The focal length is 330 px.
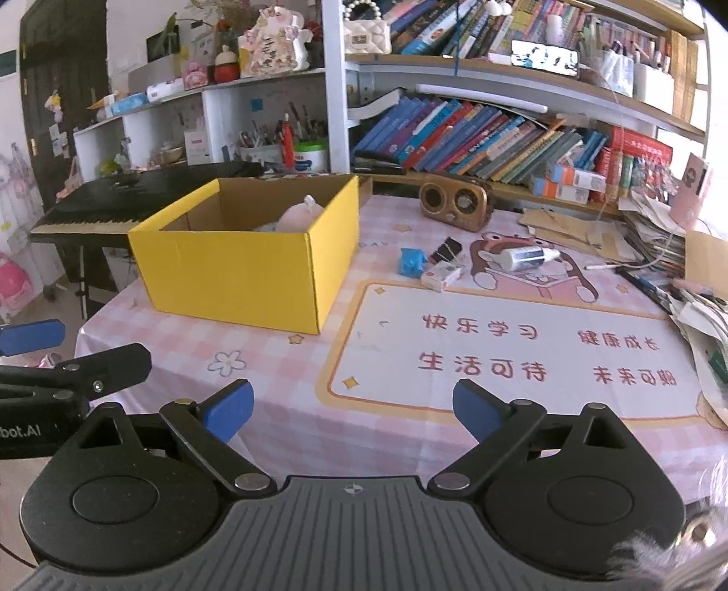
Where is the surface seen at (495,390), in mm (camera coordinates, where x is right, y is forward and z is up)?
(134, 288, -82)

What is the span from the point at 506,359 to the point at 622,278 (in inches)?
13.50

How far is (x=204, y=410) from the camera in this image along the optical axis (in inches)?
3.73

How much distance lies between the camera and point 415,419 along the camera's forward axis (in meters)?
0.270

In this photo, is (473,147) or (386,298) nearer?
(386,298)

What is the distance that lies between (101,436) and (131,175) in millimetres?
1169

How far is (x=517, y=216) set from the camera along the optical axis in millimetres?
651

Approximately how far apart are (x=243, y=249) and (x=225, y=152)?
0.775 meters

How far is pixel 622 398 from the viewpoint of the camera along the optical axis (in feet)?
0.844

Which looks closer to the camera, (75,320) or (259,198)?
(259,198)

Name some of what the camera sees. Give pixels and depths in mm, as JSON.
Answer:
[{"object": "white bottle", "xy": [528, 257], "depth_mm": 449}, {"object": "brown retro speaker", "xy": [455, 205], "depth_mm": 569}, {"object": "small white box", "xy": [440, 276], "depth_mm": 424}, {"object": "black binder clip", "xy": [446, 250], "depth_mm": 454}]

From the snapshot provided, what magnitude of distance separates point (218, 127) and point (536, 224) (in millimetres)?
887

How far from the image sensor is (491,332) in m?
0.354

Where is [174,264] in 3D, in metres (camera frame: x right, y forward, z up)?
(-0.198, 0.346, 0.042)

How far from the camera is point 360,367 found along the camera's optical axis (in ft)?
1.054

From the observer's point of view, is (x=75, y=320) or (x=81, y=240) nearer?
(x=81, y=240)

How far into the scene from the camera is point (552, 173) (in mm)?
627

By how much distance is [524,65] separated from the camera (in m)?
0.519
